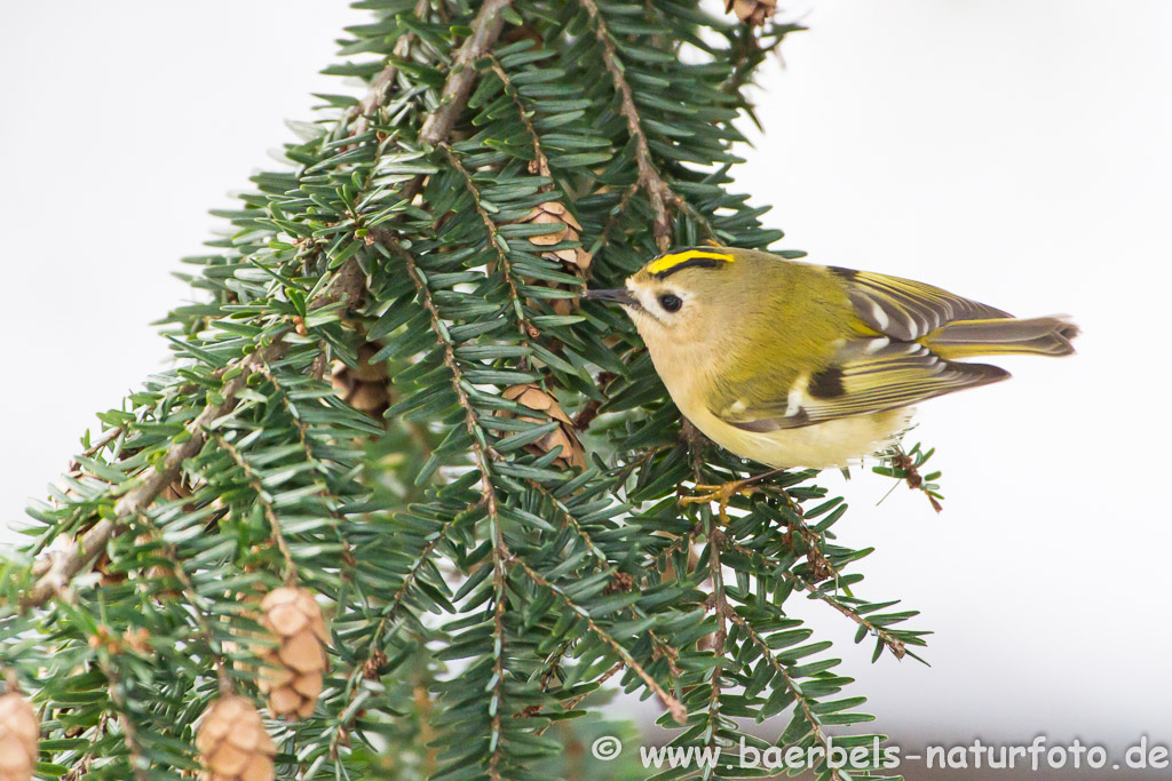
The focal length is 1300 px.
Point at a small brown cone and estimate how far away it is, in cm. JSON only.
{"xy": [292, 652], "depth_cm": 21.5}
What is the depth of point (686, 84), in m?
0.307
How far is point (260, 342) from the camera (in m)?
0.247
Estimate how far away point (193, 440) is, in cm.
24.3
